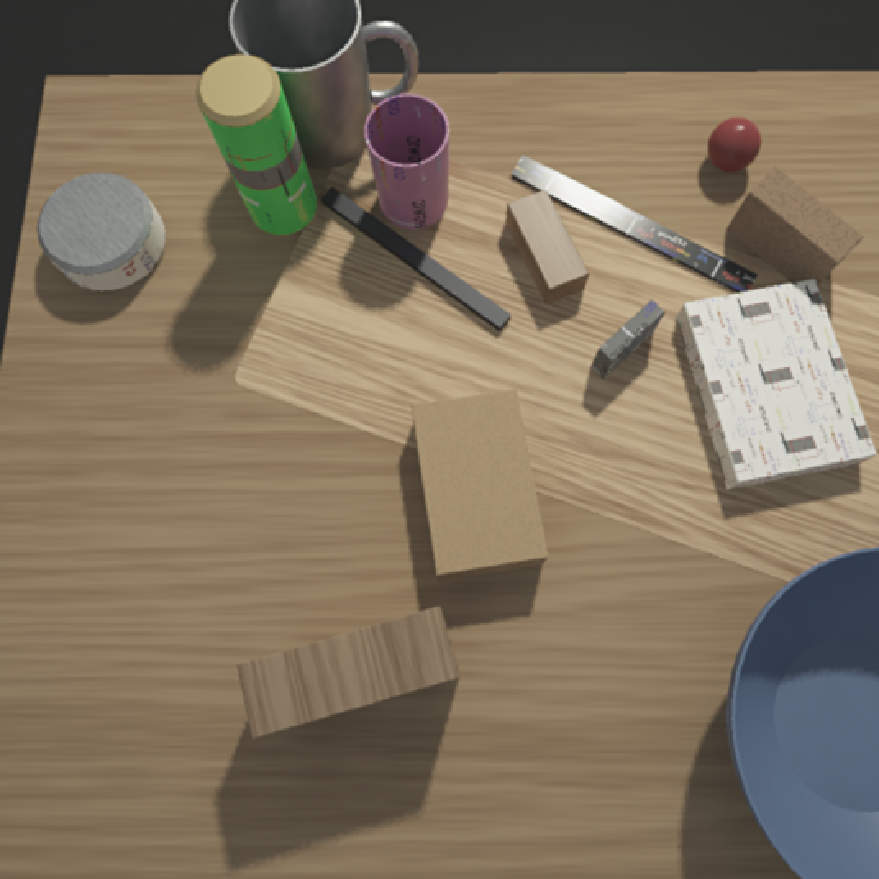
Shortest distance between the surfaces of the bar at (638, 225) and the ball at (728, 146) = 6.3 centimeters
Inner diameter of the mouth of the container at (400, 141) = 5.5 centimeters
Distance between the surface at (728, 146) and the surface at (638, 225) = 8.7 centimeters
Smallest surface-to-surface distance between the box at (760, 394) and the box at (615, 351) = 1.9 centimeters
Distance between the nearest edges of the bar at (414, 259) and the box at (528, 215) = 2.9 centimeters
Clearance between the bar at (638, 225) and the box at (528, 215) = 1.2 centimeters
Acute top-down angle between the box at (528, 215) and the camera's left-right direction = 68 deg
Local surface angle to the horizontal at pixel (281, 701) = 0 deg
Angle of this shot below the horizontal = 74 deg
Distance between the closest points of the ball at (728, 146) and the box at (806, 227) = 2.4 centimeters
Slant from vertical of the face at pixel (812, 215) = 90 deg
